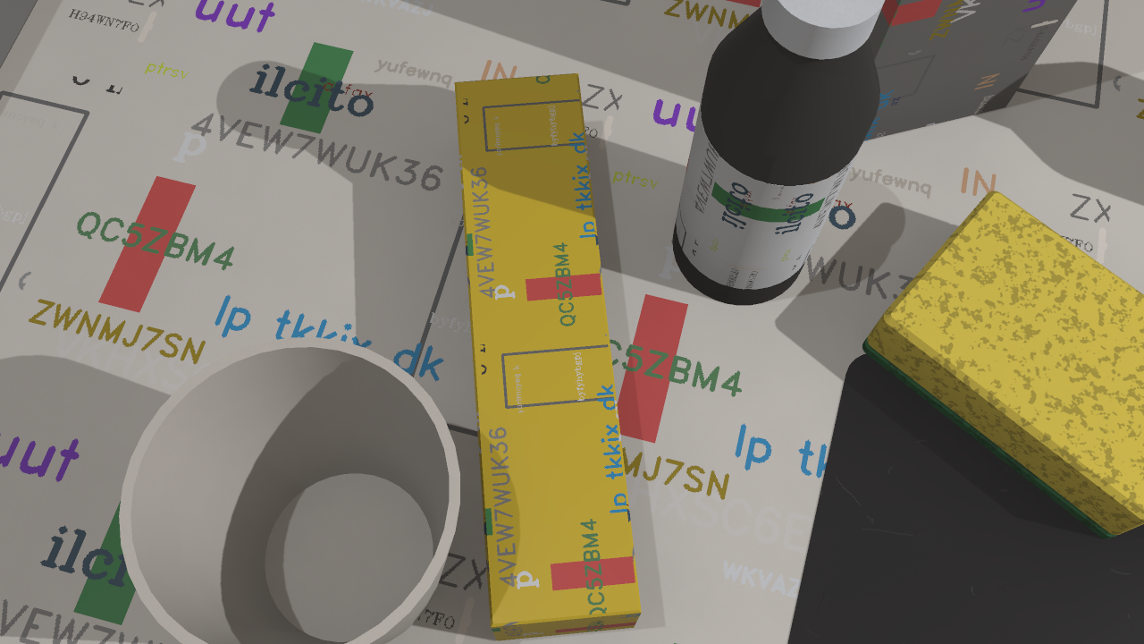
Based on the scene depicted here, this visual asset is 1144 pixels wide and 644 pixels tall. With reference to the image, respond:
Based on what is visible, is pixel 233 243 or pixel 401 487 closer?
pixel 401 487

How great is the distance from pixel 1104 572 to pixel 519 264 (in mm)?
225

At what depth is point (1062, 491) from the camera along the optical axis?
374mm

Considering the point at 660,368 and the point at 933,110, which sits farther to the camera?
the point at 933,110

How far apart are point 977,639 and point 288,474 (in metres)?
0.235

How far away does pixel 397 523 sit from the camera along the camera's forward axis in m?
0.375

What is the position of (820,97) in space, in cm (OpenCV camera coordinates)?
(6.7, -6.1, 29.9)

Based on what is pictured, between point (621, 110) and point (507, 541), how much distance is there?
18.9 centimetres

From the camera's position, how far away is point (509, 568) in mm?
335

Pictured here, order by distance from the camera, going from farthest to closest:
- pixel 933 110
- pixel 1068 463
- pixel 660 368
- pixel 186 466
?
1. pixel 933 110
2. pixel 660 368
3. pixel 1068 463
4. pixel 186 466

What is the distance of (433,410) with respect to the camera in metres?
0.299

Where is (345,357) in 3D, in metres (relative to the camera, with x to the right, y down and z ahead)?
(-0.063, 0.010, 0.308)

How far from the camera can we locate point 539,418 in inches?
13.91

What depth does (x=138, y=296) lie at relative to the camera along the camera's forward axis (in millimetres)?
410

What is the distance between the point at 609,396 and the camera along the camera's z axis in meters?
0.356

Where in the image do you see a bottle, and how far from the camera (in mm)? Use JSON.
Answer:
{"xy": [774, 144], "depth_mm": 311}

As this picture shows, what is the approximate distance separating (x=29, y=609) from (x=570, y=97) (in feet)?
0.835

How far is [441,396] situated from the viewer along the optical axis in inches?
15.60
